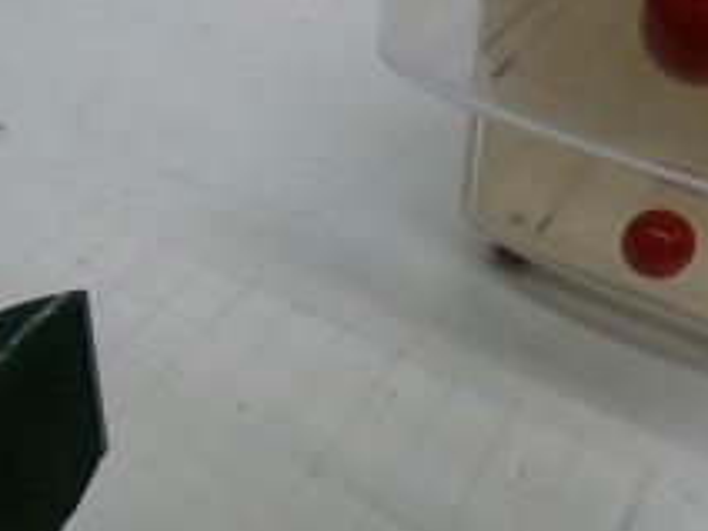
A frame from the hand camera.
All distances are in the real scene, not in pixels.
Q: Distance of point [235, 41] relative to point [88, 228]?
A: It comes to 146 mm.
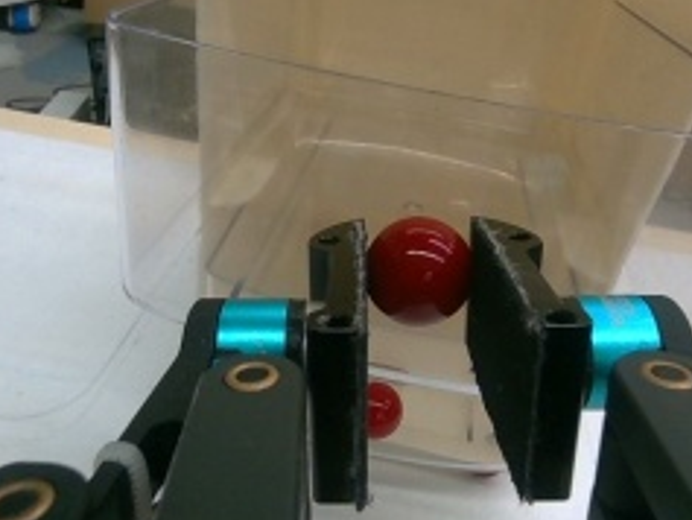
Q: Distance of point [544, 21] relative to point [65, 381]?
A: It comes to 253 mm.
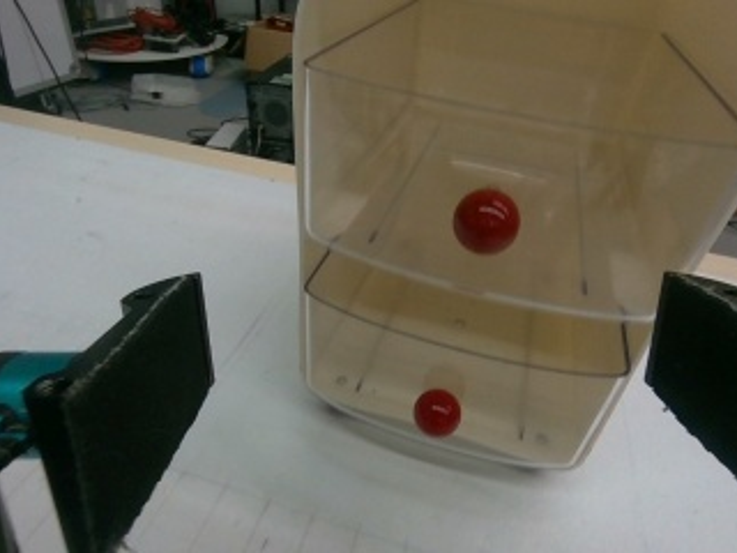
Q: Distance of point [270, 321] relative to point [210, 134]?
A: It comes to 1956 mm.
